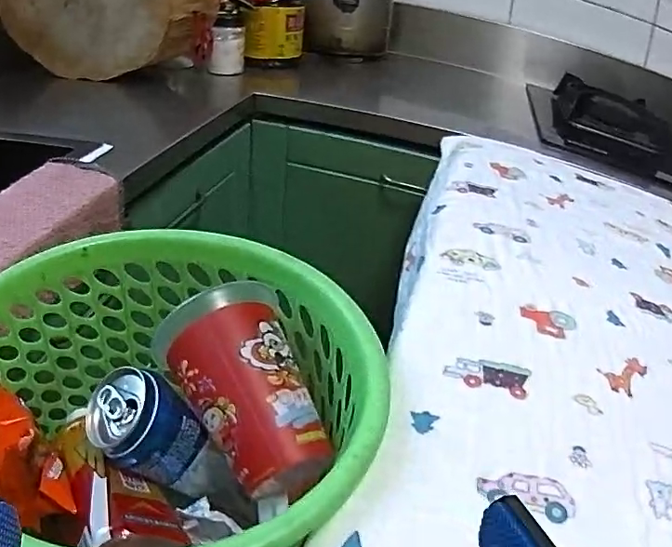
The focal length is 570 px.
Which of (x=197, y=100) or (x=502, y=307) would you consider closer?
(x=502, y=307)

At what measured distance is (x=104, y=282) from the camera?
15.54 inches

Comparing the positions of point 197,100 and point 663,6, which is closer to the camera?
point 197,100

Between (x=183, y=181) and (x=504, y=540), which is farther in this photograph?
(x=183, y=181)

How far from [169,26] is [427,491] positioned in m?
0.734

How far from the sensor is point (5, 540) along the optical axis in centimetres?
8.7

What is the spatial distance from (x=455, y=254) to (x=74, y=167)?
0.382m

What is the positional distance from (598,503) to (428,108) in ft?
2.354

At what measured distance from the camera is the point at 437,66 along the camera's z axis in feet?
3.861

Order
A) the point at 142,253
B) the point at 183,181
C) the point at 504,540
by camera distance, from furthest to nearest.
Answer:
the point at 183,181
the point at 142,253
the point at 504,540

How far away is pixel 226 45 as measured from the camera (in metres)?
0.892

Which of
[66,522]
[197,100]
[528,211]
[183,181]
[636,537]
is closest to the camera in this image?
[636,537]

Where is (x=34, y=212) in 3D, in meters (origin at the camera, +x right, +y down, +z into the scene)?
(-0.266, -0.060, 0.461)

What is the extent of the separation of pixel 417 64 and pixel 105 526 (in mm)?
1110

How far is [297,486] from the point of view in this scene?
29.7cm

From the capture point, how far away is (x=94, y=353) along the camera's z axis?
16.14 inches

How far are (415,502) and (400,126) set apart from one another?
648 mm

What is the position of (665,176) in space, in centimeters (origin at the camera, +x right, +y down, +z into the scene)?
(53.4, -16.8, 80.9)

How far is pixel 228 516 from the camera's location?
0.332m

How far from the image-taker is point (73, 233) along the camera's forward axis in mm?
474

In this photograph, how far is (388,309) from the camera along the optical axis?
0.973 m

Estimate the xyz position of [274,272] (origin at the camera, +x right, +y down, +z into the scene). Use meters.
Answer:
(-0.042, -0.001, 0.390)

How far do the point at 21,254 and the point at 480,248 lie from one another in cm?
37.6
